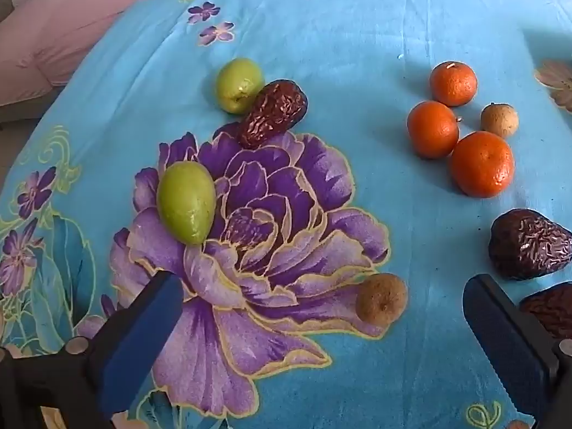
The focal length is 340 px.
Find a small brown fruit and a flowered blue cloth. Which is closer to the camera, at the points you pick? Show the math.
Small brown fruit: at (381, 297), depth ≈ 14.5 cm
Flowered blue cloth: at (342, 34), depth ≈ 29.1 cm
Compare the depths: 14.5 < 29.1
Closer: small brown fruit
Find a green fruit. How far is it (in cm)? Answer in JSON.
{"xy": [185, 203], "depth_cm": 17.9}
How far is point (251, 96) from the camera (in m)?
0.237
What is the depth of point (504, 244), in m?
0.147
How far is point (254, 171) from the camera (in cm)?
21.3
